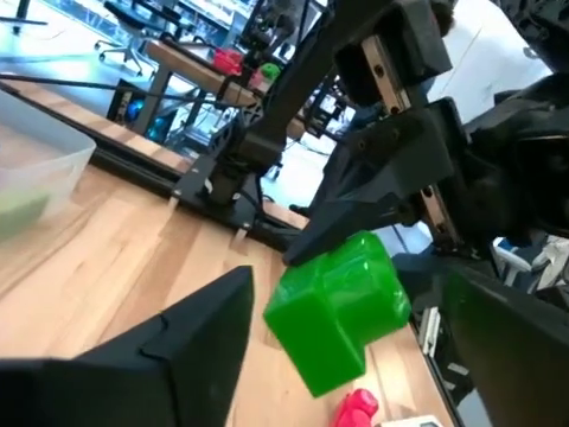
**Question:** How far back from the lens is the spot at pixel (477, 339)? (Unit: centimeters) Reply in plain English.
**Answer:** From the viewpoint of this photo, the spot at pixel (477, 339) is 8.5 centimeters away.

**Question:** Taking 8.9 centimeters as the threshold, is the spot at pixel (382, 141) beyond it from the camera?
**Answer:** yes

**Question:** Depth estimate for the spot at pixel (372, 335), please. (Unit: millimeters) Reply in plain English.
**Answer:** The spot at pixel (372, 335) sits 116 millimeters from the camera.

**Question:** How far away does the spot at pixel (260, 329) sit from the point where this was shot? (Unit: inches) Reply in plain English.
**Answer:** Seen from the camera, the spot at pixel (260, 329) lies at a depth of 16.9 inches.

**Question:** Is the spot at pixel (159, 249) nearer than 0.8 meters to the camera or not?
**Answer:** yes

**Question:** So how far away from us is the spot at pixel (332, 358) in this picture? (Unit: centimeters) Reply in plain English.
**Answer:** The range from the camera to the spot at pixel (332, 358) is 11.3 centimeters.

